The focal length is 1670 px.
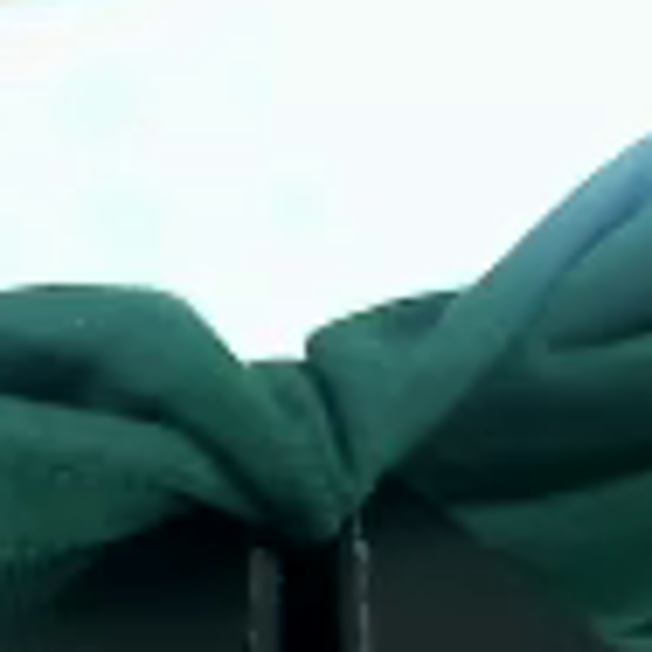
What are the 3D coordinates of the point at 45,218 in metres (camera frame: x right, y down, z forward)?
(-0.132, -0.051, 0.784)

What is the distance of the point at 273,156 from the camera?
2.669ft

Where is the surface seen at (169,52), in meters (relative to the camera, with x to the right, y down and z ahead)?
(-0.079, -0.139, 0.842)

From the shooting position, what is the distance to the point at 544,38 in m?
0.866

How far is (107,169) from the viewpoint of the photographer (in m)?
0.802

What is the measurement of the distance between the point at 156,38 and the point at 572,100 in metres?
0.215

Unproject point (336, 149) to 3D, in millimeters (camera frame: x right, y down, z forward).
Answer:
(5, -87, 818)

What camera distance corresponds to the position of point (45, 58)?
834mm

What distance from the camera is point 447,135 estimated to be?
0.827 m

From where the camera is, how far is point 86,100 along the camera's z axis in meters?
0.821

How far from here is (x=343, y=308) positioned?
2.521ft

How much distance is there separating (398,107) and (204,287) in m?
0.145

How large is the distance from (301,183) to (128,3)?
0.470 feet

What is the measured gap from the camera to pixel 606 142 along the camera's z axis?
0.833 meters

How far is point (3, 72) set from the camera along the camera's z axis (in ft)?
2.712
